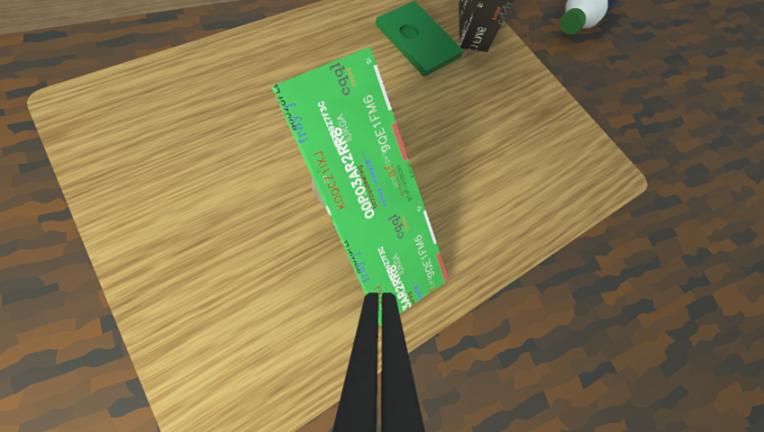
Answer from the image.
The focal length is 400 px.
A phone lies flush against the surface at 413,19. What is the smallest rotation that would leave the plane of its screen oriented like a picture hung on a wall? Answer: roughly 90°
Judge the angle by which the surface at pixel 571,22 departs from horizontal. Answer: roughly 90°
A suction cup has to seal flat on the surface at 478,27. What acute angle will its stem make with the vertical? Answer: roughly 90°
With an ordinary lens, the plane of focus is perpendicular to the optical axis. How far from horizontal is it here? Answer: roughly 24°
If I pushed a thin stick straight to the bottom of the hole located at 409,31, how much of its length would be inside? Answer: roughly 0.6 cm
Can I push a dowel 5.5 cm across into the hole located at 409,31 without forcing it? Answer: no
